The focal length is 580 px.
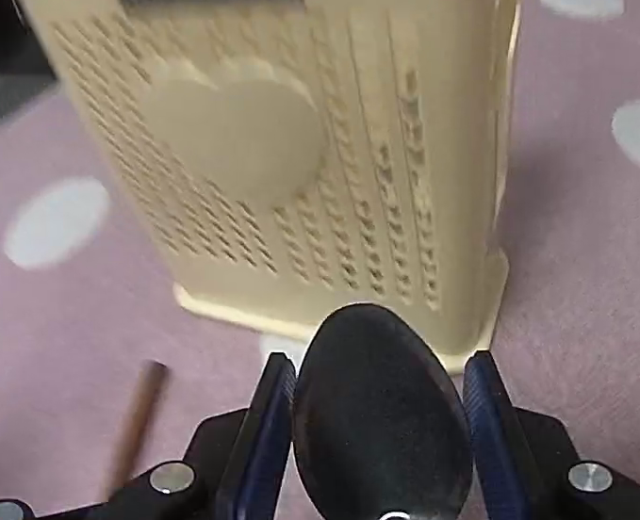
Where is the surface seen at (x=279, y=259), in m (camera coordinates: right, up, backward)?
(-0.013, 0.000, -0.189)

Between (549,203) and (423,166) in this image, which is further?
(549,203)

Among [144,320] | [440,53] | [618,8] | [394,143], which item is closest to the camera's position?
[440,53]

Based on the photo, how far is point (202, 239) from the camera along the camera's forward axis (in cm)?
20.3

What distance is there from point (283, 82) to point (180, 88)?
32mm

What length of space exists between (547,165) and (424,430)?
0.20m

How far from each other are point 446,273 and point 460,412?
6.0 cm

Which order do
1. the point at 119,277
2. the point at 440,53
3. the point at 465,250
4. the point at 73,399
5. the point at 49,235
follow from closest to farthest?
the point at 440,53 < the point at 465,250 < the point at 73,399 < the point at 119,277 < the point at 49,235

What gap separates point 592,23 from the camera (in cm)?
35.7

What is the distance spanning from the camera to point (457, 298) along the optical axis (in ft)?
0.57

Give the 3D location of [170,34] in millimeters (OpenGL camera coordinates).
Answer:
(-38, 54, -130)

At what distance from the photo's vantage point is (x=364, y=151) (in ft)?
0.45

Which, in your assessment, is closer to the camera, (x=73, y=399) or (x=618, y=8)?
(x=73, y=399)

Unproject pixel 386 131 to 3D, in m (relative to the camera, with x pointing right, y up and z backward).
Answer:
(0.015, 0.029, -0.130)

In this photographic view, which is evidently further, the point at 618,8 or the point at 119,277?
the point at 618,8

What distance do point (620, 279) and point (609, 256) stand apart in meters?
0.01

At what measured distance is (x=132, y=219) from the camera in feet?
0.96

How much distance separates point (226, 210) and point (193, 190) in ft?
0.04

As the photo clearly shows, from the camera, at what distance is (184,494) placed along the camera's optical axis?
76 millimetres

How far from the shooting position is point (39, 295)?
0.27 metres

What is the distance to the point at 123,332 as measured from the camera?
24.1 cm

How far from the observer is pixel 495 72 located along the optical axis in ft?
0.40

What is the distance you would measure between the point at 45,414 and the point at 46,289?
0.07m
